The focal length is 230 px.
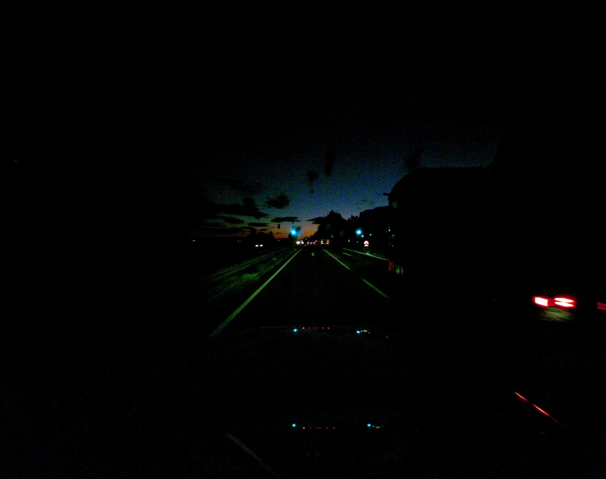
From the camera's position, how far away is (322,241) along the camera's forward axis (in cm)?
6393

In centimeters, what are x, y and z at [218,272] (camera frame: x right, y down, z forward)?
(-249, 94, 637)

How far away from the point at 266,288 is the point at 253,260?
12.1 ft

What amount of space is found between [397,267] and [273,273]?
5296 millimetres

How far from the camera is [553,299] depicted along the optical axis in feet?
8.78

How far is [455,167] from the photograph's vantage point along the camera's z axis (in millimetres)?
5977

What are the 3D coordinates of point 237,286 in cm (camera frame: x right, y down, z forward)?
(-204, 137, 658)

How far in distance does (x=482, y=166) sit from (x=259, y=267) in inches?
336

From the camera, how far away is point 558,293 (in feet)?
8.58

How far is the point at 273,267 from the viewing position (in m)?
12.2

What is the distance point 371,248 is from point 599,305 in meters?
29.3

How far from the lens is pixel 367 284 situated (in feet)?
25.0

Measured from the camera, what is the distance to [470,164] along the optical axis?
599 cm

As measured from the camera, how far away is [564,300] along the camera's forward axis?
8.43 ft

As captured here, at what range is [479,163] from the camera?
19.7ft

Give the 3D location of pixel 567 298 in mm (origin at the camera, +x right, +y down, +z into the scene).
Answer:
(2872, 655, 2508)
